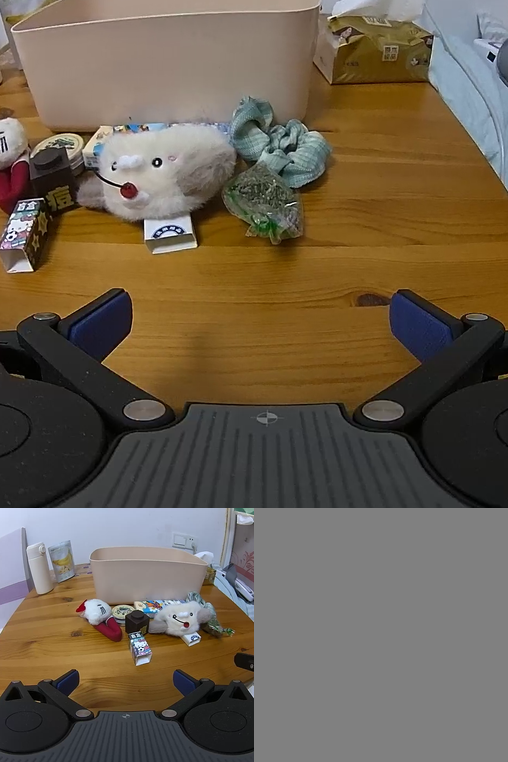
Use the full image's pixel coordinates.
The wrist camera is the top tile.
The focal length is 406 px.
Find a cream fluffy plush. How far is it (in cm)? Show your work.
Pixel: (161, 171)
Opposite edges: (152, 129), (161, 219)
Apparent span = sqrt((161 - 152)^2 + (219 - 129)^2) = 90 px
Physical span ≈ 5.9 cm
Depth = focal length * physical span / apparent span = 406 * 5.9 / 90 = 26.6 cm
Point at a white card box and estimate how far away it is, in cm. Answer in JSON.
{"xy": [169, 235], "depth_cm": 25.1}
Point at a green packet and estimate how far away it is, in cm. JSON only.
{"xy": [264, 206], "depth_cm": 24.9}
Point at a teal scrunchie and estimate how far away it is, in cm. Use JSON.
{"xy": [281, 143], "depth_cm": 32.6}
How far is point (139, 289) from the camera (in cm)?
23.5
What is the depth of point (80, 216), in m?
0.284
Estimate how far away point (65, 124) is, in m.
0.364
